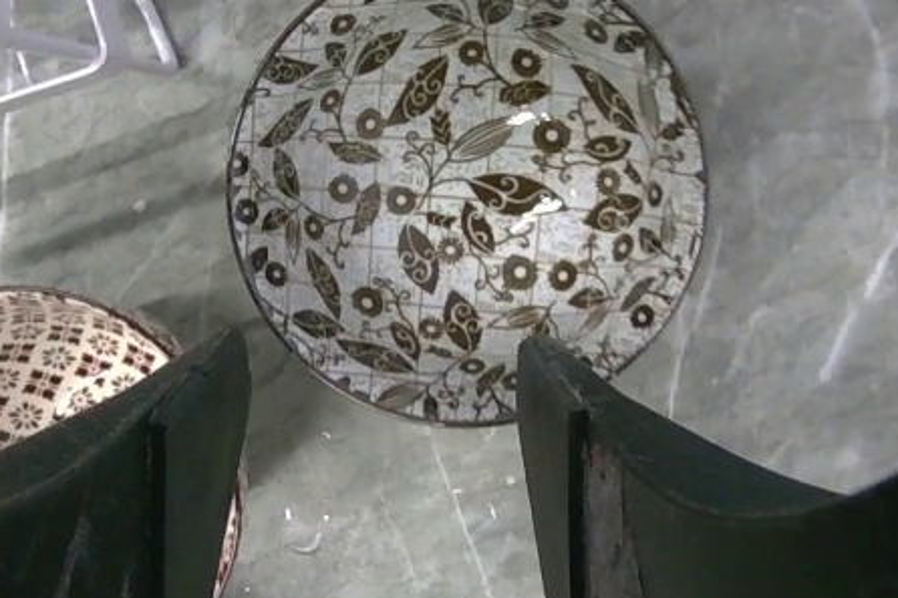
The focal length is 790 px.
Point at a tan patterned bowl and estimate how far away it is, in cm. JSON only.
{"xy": [470, 168], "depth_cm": 24.1}
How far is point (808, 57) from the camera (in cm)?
23.4
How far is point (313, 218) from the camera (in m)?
0.229
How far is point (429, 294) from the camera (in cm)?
23.8
